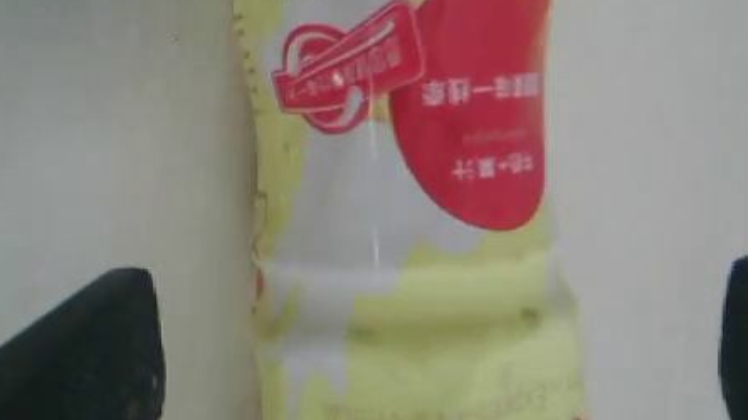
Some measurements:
| end-effector offset to the bottle at pixel (409, 227) | 5 mm left, 5 mm up and 19 mm forward. |
